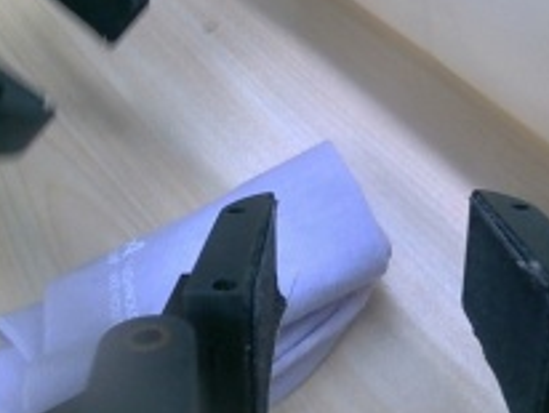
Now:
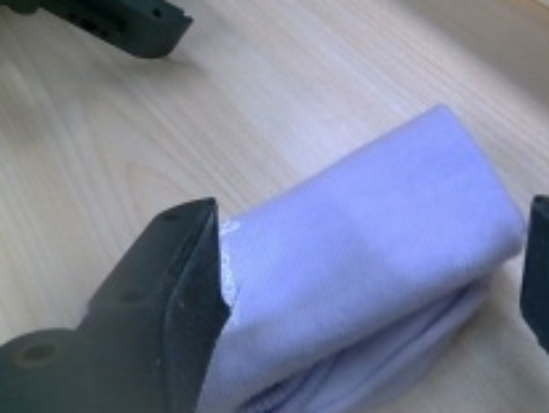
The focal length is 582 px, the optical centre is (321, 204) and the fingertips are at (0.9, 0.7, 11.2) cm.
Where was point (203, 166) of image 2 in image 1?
[119, 188]
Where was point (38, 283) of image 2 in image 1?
out of view
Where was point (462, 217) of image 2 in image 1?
[335, 240]
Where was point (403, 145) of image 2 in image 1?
[292, 175]
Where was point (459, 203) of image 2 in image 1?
[334, 229]
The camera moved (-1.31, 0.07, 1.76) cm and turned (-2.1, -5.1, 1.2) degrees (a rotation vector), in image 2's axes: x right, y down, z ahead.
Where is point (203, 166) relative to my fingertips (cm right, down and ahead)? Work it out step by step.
In image 1: (119, 188)
Lens distortion: small
Without the rotation = (119, 188) rotated by (2.1, 5.1, -1.2) degrees = (175, 171)
Disparity in x = 175 - 203 = -28 px
Pixels from centre = 175 - 321 = -146 px
Depth = (focal length * move right - pixels from centre * move ahead) / disparity = (582 * (-1.31) - (-146) * 1.76) / (-28) = (-762.42 - (-256.96)) / (-28) = -505.46 / (-28) = 18.1 cm
Right of the camera = (x - centre x) * depth / focal length = (203 - 321) * 18.1 / 582 = -3.7 cm
Down from the camera = (y - centre y) * depth / focal length = (166 - 204) * 18.1 / 582 = -1.2 cm
From the fingertips = (right, down, depth) - fingertips = (-3.7, -1.2, 18.1) - (0.9, 0.7, 11.2) = (-4.6, -1.9, 6.9) cm
Between the fingers? no
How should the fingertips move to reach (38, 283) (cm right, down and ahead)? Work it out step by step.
In image 1: out of view, so can't triangulate
Depth ~ 17.5 cm
Right of the camera = (x - centre x) * depth / focal length = (38 - 321) * 17.5 / 582 = -8.5 cm
Down from the camera = (y - centre y) * depth / focal length = (283 - 204) * 17.5 / 582 = 2.4 cm
From the fingertips = (right, down, depth) - fingertips = (-8.5, 2.4, 17.5) - (0.9, 0.7, 11.2) = (-9.4, 1.7, 6.3) cm
Between the fingers? no
